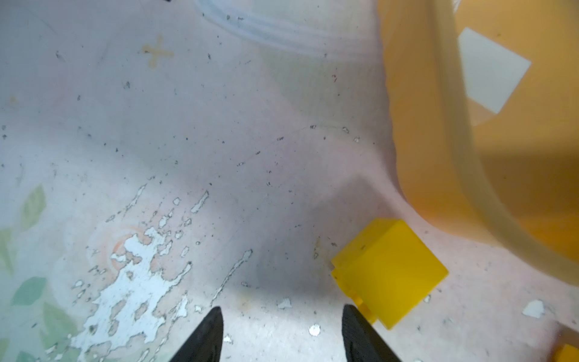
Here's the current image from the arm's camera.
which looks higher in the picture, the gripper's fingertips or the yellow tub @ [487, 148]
The yellow tub @ [487, 148].
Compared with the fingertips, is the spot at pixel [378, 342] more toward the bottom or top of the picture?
Bottom.
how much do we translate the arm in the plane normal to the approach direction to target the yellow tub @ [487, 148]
Right by 12 cm, then up by 6 cm.
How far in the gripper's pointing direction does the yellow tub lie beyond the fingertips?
Roughly 6 cm.
